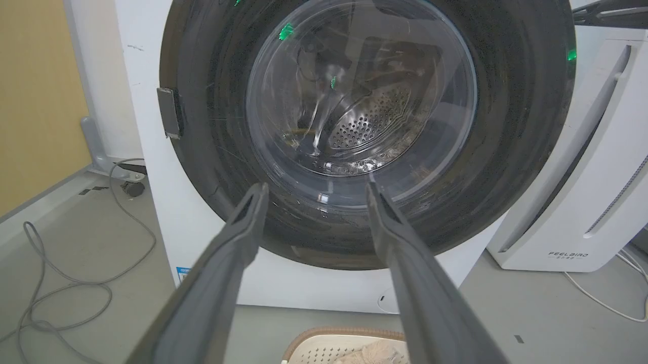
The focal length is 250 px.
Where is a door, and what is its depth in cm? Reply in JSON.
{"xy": [511, 127], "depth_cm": 30.2}
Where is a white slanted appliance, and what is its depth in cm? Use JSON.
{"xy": [582, 191], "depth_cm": 58.7}
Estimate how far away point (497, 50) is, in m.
0.28
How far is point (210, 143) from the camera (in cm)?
33.0
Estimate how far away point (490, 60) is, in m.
0.29
